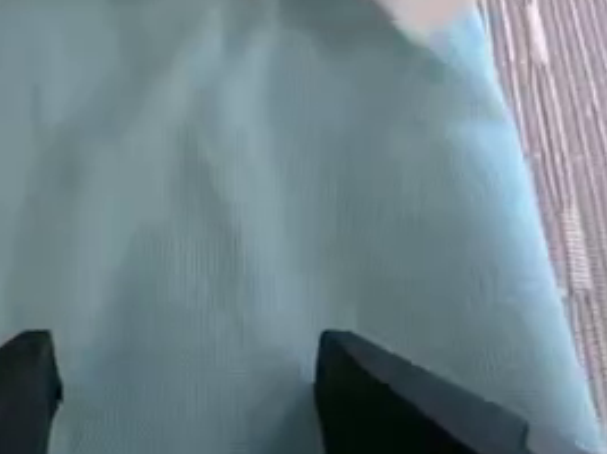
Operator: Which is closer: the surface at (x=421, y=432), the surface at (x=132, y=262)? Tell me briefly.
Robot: Looks like the surface at (x=421, y=432).
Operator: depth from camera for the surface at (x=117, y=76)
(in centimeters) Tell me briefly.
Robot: The depth is 15.0 centimetres.
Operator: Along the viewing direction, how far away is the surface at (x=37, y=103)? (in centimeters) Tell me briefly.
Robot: About 14.4 centimetres from the camera.
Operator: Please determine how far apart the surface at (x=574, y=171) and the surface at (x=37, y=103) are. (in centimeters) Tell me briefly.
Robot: approx 10.9 centimetres
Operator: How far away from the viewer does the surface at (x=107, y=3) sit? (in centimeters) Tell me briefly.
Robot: Estimated at 16.1 centimetres.
